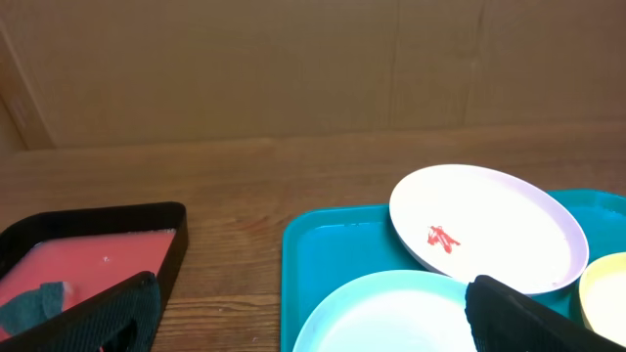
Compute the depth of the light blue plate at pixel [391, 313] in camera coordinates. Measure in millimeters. about 268 mm
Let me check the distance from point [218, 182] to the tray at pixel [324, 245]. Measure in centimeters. about 21.2 cm
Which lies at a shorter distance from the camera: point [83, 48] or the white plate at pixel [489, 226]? the white plate at pixel [489, 226]
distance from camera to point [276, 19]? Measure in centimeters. about 51.8 cm
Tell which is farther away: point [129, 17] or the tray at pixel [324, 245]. point [129, 17]
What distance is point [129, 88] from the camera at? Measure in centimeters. about 56.5 cm
